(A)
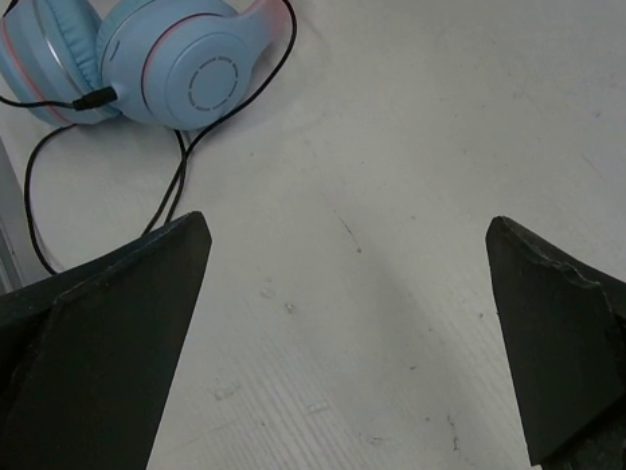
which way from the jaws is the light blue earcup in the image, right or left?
left
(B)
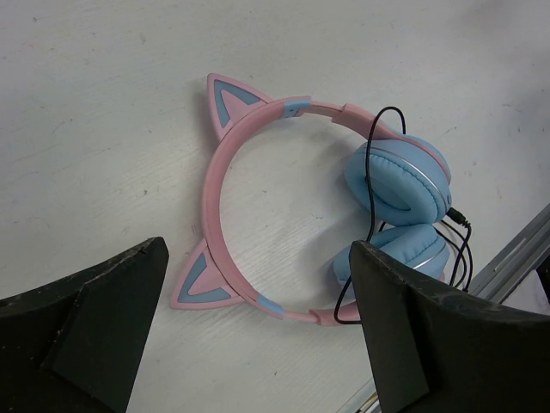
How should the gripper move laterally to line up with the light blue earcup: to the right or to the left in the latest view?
right
